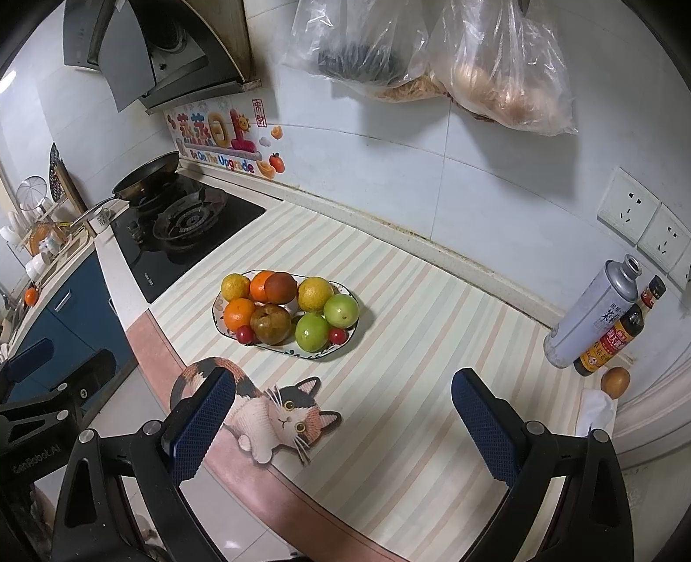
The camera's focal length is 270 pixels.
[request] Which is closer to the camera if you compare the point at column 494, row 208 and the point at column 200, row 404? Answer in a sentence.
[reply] The point at column 200, row 404 is nearer.
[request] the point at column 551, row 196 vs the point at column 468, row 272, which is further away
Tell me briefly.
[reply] the point at column 468, row 272
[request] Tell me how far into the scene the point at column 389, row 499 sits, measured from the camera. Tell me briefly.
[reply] 27.7 cm from the camera.
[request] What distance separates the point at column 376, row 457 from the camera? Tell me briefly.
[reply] 32.1 cm or so.
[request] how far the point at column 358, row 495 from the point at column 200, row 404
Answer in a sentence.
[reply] I'd say 33.0 cm.
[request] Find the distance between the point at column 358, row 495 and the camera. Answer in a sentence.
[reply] It's 28.4 cm away.
